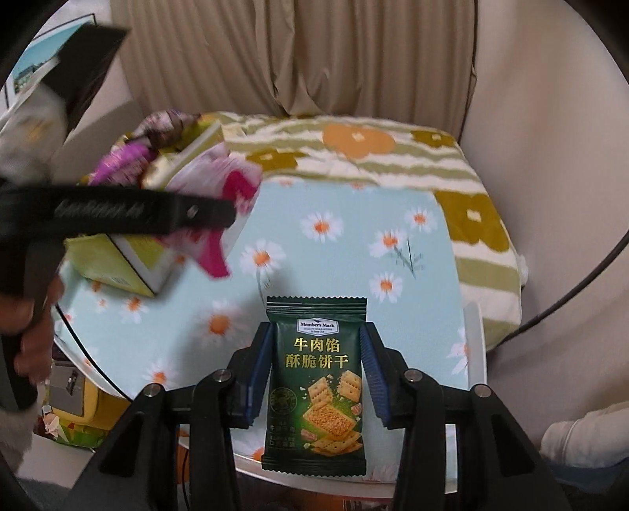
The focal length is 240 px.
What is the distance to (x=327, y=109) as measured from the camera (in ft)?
3.71

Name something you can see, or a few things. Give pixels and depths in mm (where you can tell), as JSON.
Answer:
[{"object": "beige curtain", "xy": [295, 59]}, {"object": "pink packet", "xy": [242, 184], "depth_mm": 133}, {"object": "pale blue daisy cloth", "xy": [346, 244], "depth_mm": 320}, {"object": "dark green cracker packet", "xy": [317, 383], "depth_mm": 103}, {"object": "green box", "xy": [118, 260], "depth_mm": 213}, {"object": "green striped flower blanket", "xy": [393, 149], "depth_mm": 814}]

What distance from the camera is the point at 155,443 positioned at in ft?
0.13

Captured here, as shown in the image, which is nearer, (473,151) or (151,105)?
(473,151)

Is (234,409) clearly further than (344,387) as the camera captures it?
No

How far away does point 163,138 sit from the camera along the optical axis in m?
0.31

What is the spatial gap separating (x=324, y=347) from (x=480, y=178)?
1.19 meters

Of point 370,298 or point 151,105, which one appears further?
point 151,105

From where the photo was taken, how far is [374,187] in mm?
404

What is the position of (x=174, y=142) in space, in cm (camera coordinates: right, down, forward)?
(-25.2, -22.6, 33.7)

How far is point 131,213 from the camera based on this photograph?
0.226ft

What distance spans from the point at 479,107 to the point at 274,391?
1368 millimetres

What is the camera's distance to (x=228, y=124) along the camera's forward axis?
1.11 metres

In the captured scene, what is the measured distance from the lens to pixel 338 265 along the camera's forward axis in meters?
0.30

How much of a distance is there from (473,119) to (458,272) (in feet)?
3.22

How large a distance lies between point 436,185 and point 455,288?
1.822 ft

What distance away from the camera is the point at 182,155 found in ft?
0.91

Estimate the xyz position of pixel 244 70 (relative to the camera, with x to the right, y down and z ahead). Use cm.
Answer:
(-40.8, -114.8, 100.7)
